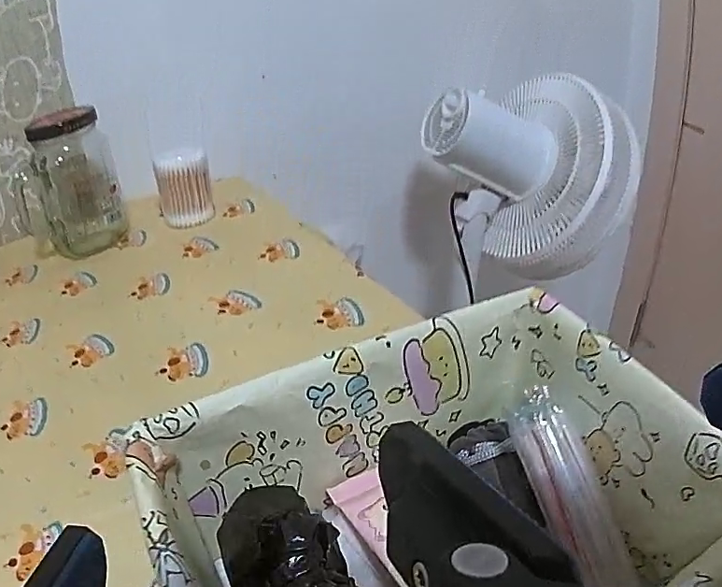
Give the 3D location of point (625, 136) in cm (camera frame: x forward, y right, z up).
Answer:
(65.2, 33.2, 20.4)

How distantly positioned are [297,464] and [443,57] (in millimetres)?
720

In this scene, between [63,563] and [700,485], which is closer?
[63,563]

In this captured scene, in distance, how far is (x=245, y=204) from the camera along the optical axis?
24.07 inches

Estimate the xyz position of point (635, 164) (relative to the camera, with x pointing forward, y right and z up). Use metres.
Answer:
(0.651, 0.343, 0.170)

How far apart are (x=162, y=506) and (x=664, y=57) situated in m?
1.191

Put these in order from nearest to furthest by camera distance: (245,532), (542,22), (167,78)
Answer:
(245,532) → (167,78) → (542,22)

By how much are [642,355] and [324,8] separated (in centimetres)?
105.8

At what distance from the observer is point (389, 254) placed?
0.910 meters

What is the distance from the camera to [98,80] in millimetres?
564

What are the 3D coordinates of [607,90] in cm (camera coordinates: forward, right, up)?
(101.1, 48.6, 40.9)

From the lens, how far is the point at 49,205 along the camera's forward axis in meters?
0.498

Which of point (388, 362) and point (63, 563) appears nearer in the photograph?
point (63, 563)

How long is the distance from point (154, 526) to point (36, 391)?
264mm

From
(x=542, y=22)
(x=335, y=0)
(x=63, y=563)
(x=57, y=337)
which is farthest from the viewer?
(x=542, y=22)

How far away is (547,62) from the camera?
89.7 centimetres

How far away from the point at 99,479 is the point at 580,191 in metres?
0.604

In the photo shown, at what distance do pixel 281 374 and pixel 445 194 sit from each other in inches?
29.44

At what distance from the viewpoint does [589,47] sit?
93.0cm

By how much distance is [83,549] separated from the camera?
3.68 inches

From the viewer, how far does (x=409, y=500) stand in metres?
0.090

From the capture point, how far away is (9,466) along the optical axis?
294 mm

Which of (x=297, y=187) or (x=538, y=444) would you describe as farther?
(x=297, y=187)
